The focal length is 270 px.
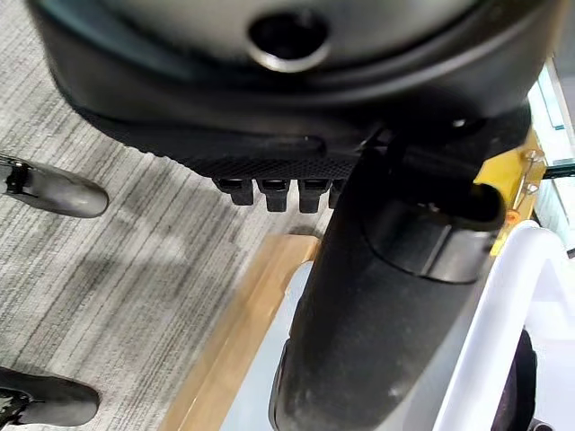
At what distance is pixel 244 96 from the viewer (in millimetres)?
50

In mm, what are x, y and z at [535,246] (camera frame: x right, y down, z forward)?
(175, 15, 202)

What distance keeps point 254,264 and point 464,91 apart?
53.6 centimetres

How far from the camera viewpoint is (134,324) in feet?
1.538

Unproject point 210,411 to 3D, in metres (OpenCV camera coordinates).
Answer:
(-0.139, 0.288, 0.425)

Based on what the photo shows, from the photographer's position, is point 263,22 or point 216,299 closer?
point 263,22

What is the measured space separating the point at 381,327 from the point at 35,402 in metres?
0.562

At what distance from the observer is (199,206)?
0.509m

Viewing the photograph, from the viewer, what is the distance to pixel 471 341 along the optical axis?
0.192 metres

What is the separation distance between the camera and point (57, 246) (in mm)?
416

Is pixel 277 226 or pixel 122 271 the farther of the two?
pixel 277 226

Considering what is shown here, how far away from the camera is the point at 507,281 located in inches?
7.61

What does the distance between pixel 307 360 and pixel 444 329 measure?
3.5 cm

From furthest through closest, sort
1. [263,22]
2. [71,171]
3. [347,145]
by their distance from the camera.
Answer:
[71,171] → [347,145] → [263,22]

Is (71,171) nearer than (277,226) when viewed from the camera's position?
Yes

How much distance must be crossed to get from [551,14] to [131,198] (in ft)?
1.732

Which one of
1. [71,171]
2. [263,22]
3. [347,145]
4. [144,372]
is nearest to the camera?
[263,22]

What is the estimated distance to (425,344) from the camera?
63mm

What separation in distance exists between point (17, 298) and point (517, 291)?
1.981 ft

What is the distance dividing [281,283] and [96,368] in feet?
1.084

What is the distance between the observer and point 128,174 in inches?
17.88

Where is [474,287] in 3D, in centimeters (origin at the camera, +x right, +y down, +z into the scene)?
(3.9, 1.4, 6.1)

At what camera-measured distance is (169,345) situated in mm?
497
